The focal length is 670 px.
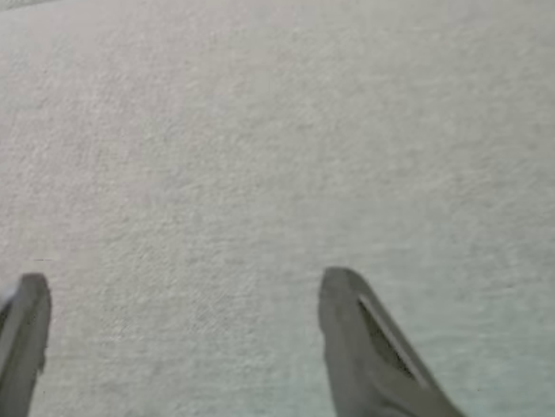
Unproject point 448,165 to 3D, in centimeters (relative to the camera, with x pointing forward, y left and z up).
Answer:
(21.0, -5.0, 1.3)

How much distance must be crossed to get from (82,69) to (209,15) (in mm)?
69

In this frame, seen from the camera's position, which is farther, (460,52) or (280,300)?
(460,52)

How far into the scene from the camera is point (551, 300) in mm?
170

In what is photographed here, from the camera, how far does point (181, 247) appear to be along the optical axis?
0.192 metres

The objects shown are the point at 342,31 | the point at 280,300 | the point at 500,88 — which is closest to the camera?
the point at 280,300

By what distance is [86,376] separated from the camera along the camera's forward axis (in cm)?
16.2

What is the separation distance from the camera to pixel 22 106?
26.5 centimetres

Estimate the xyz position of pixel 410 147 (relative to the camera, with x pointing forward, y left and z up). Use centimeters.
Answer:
(21.8, -4.1, 1.9)

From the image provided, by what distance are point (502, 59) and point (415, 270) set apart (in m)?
0.110

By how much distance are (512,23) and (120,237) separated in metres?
0.176

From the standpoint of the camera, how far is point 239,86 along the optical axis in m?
0.257

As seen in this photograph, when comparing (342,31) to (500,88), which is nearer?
(500,88)

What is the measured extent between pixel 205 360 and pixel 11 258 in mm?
74

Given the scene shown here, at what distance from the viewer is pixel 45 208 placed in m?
0.211

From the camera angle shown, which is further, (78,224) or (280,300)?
(78,224)

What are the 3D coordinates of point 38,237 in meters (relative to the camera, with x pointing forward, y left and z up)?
(0.201, 0.075, -0.009)

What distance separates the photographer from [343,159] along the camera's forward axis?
216 mm

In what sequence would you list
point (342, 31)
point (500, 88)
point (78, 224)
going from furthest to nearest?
point (342, 31)
point (500, 88)
point (78, 224)

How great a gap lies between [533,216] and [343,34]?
0.123 metres

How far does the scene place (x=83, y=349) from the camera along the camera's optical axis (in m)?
0.169

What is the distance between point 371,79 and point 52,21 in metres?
0.189

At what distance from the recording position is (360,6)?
305mm
